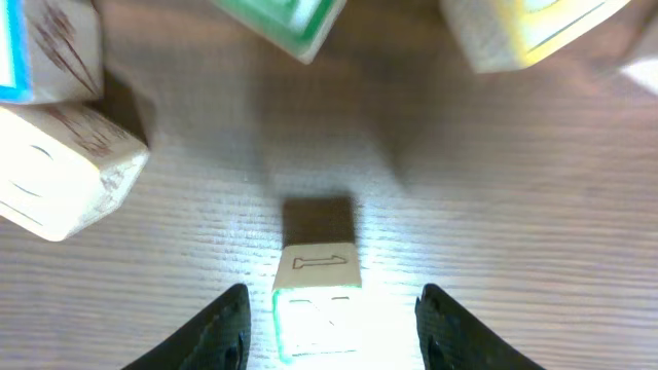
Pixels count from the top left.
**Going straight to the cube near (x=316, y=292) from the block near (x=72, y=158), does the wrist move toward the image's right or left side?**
right

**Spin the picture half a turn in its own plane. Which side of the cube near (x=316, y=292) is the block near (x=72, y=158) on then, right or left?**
right

